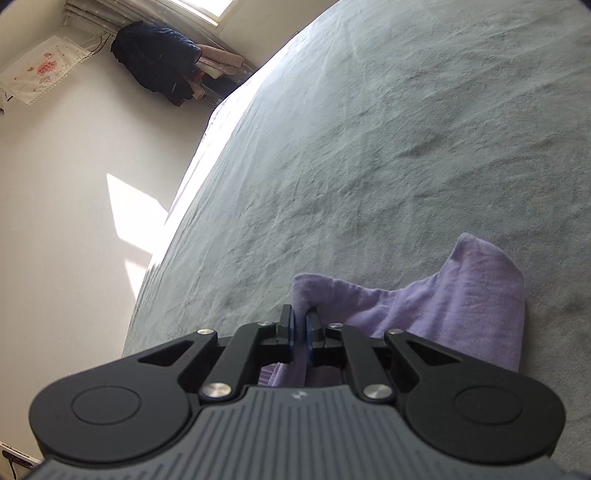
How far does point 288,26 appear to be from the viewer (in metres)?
1.76

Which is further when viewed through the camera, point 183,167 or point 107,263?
point 183,167

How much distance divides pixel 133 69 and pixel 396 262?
2657mm

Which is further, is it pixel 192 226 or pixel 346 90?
pixel 192 226

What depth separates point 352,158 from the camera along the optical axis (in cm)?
29.4

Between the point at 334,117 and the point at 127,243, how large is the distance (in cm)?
162.4

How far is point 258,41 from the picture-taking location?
1.90m

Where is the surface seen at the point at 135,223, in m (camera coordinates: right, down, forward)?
(-1.071, -0.140, 1.589)

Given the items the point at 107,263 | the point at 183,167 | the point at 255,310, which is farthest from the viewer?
the point at 183,167

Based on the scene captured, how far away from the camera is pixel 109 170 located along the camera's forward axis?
1.54 m

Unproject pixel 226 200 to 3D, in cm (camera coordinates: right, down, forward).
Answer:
(-15.0, -9.5, 56.5)

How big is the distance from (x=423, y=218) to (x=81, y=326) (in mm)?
1689

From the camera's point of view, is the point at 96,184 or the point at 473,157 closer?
the point at 473,157

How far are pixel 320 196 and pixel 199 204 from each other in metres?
0.54

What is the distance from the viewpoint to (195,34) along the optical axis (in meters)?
1.77

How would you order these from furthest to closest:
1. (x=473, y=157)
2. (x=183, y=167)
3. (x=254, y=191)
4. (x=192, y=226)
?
(x=183, y=167) > (x=192, y=226) > (x=254, y=191) > (x=473, y=157)

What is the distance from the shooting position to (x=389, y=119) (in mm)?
275

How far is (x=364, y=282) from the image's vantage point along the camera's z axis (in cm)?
21.2

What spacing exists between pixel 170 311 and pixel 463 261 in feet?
1.95

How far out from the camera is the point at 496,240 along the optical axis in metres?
0.14

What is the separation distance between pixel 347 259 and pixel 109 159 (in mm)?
2002

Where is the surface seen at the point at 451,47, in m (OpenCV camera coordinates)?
(0.191, -0.246, 0.235)

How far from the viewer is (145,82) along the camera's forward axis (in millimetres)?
1830
